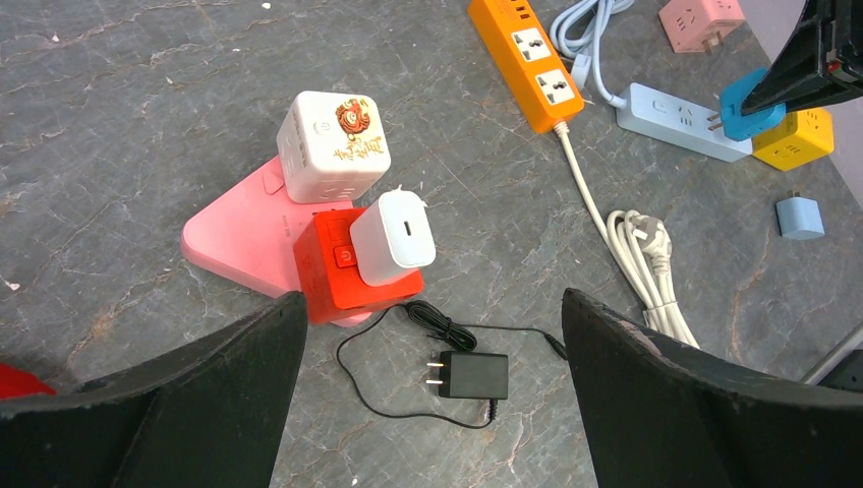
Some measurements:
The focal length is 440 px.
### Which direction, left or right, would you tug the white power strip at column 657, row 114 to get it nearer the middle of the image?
left

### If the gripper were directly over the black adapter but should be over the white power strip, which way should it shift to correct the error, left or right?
right

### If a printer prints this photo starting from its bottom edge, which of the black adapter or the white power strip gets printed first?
the black adapter

